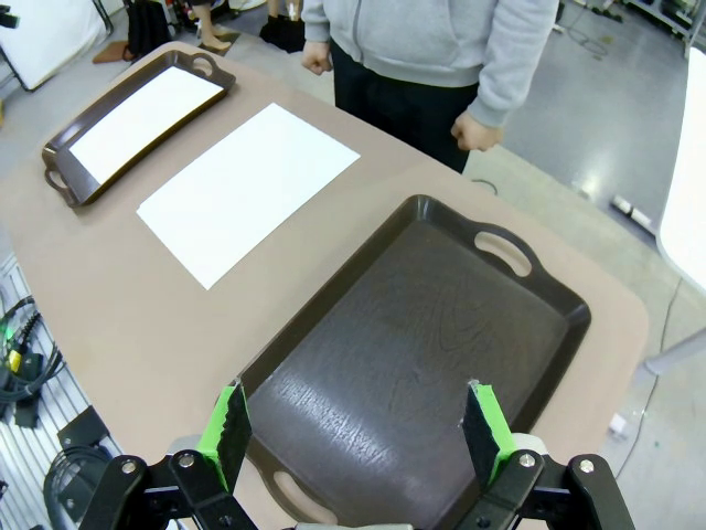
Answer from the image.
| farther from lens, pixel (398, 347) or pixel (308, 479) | pixel (398, 347) |
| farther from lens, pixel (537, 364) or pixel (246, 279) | pixel (246, 279) |
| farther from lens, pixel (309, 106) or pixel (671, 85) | pixel (671, 85) |
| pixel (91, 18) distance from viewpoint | 2.444 m |
